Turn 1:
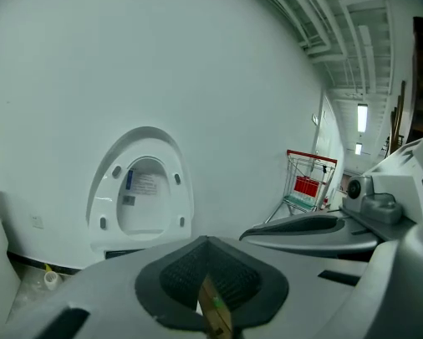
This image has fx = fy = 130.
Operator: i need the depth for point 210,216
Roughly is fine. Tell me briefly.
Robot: 812 millimeters from the camera.
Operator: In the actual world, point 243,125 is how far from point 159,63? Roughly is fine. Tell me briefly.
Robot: Straight line: 596 millimeters.
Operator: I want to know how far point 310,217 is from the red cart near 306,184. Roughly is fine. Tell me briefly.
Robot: Close to 1241 millimeters.
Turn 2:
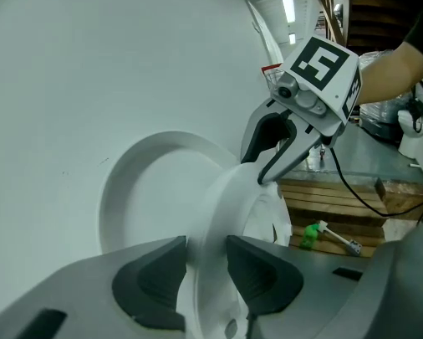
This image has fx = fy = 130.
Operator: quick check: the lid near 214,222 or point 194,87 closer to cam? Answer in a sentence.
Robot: Pretty sure it's the lid near 214,222.
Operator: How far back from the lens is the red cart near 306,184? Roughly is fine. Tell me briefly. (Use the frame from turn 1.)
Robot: Close to 1055 millimeters.
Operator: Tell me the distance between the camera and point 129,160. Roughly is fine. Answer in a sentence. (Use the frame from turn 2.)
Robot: The camera is 154 millimeters from point 129,160.
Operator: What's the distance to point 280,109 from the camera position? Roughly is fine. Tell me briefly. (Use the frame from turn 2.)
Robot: Estimated at 155 millimeters.
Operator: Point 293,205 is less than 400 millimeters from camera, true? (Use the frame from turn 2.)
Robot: no
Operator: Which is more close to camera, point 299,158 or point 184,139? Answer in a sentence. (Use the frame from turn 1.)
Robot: That's point 184,139.
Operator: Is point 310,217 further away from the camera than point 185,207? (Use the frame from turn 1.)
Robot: no
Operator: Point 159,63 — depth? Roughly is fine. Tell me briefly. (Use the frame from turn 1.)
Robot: Roughly 479 millimeters from the viewpoint.
